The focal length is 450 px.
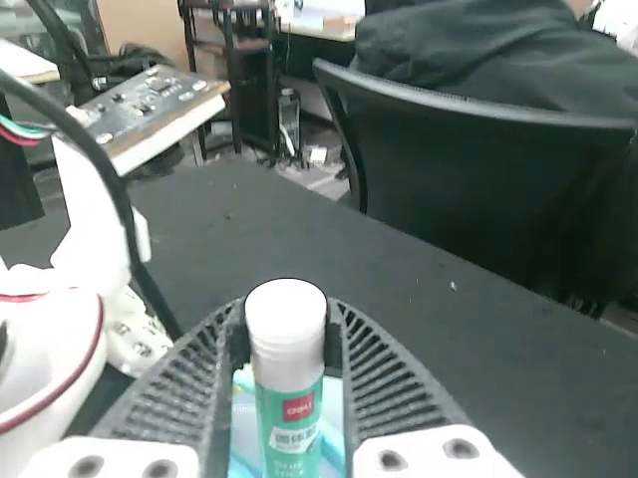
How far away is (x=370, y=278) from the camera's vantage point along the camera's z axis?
0.476m

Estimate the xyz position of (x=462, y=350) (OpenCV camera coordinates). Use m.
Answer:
(0.130, 0.101, 0.398)

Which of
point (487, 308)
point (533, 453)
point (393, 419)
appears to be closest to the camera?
point (393, 419)

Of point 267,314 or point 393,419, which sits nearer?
point 393,419

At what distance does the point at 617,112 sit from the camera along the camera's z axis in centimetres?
51.4

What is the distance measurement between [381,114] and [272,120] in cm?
154.9

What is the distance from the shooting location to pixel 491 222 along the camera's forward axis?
625mm

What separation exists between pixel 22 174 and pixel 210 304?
2.001 ft

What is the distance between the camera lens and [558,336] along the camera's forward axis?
0.412 meters

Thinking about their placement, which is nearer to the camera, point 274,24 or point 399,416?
point 399,416

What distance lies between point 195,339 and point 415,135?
0.545 metres

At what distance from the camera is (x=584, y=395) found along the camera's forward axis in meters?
0.361

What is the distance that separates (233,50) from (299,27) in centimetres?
30.0

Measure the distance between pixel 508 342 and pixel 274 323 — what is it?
13.83 inches

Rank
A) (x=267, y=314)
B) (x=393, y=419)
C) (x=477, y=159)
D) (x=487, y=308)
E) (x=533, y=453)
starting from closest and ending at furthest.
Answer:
(x=393, y=419) → (x=267, y=314) → (x=533, y=453) → (x=487, y=308) → (x=477, y=159)

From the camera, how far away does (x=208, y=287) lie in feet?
1.529

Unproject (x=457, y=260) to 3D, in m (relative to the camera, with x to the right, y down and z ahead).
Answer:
(0.159, 0.027, 0.501)

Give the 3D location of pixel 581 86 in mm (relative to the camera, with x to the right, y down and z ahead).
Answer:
(307, -172, 519)

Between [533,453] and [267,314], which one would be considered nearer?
[267,314]

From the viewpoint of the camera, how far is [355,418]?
0.086m

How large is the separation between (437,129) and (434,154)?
1.48 inches

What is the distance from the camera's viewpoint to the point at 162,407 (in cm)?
8.7

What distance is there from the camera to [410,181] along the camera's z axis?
65.3cm
